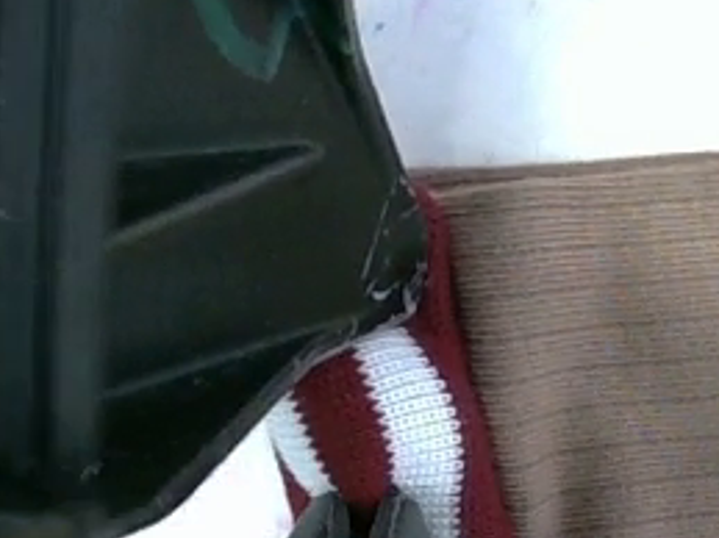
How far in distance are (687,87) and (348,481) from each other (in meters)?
0.07

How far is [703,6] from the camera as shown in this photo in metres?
0.16

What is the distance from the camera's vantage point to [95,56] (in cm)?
6.7

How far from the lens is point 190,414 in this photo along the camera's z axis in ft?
0.33

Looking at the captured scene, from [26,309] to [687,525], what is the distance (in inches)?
4.55

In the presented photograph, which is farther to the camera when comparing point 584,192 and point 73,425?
point 584,192

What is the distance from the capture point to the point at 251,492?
16.3 centimetres

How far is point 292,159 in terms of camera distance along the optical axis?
0.362 ft

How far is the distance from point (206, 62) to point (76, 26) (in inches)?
1.28

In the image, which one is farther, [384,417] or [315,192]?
[384,417]

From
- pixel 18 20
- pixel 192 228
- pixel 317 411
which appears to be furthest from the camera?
pixel 317 411

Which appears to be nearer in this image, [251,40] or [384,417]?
[251,40]

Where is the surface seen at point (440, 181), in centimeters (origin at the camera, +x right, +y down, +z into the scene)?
(1.2, -1.3, 16.3)

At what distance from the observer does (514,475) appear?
154mm

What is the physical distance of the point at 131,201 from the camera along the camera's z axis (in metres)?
0.09

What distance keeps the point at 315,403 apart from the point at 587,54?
0.07 meters

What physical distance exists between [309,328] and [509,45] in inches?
2.49

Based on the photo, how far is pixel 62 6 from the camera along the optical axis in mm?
64

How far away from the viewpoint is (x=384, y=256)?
0.433 ft

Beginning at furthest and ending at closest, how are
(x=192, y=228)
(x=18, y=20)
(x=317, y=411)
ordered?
1. (x=317, y=411)
2. (x=192, y=228)
3. (x=18, y=20)

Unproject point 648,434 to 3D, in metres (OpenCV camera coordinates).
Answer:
(0.042, 0.024, 0.156)

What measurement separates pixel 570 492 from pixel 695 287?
0.115 feet

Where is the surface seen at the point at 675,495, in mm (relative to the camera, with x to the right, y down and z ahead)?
(46, 33, 155)
